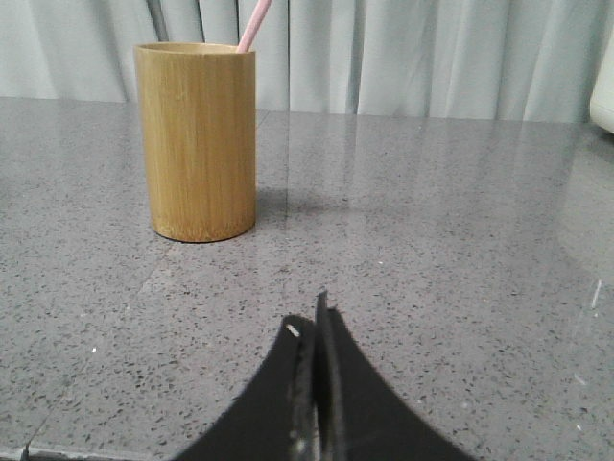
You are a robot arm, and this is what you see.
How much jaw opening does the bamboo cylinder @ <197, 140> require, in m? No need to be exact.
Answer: around 0.08 m
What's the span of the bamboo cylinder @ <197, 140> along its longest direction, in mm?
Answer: around 148 mm
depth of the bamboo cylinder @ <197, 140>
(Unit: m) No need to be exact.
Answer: around 0.31 m
